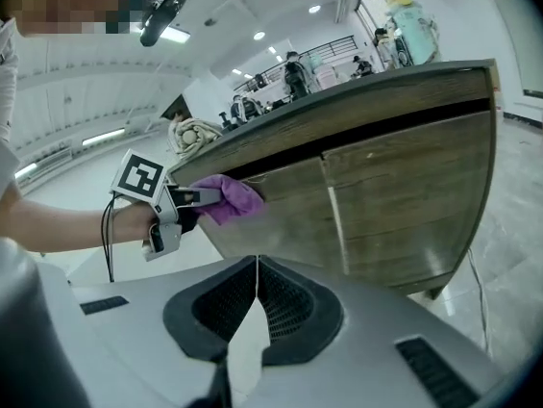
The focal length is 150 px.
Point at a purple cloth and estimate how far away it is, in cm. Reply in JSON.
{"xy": [239, 200], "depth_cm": 29.2}
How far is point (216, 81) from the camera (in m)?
2.887
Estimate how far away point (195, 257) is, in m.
1.321
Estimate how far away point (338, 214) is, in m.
0.262
